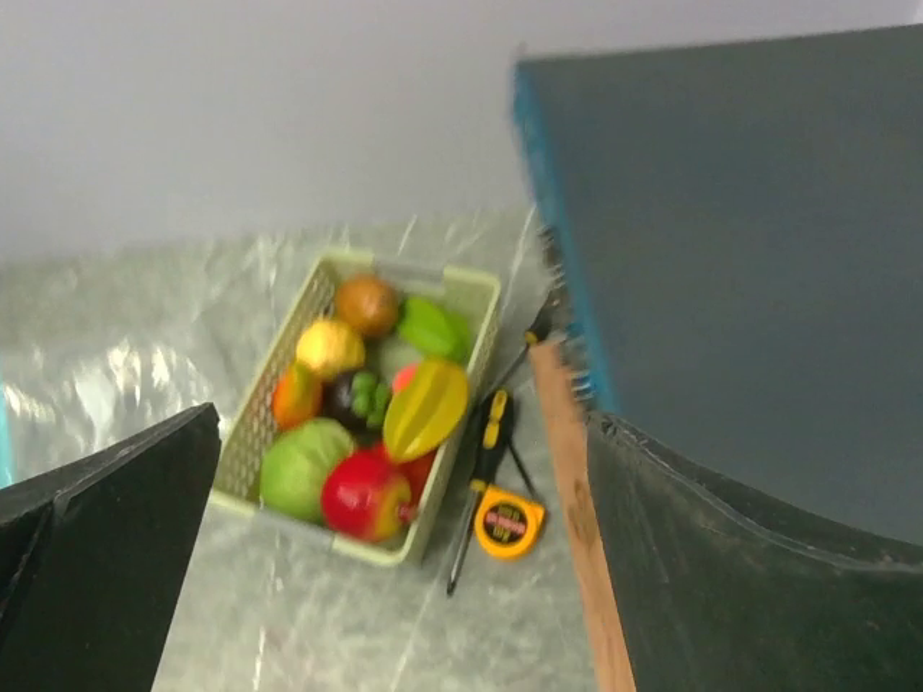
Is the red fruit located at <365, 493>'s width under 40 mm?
no
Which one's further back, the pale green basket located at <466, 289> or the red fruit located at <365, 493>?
The pale green basket sits farther back.
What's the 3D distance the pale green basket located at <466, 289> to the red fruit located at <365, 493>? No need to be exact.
Around 10 in, point to point.
